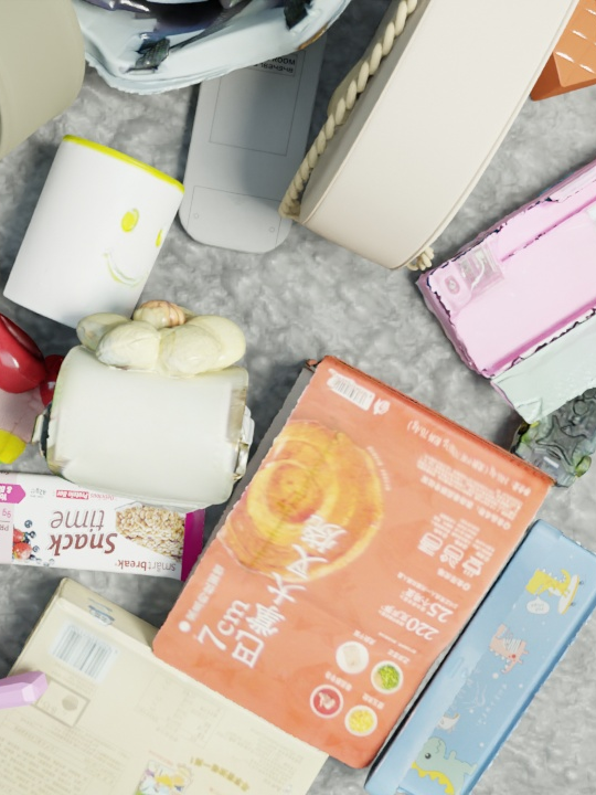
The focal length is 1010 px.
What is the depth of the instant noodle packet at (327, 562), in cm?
63.8
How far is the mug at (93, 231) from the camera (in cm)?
63.2
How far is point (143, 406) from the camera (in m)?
0.54
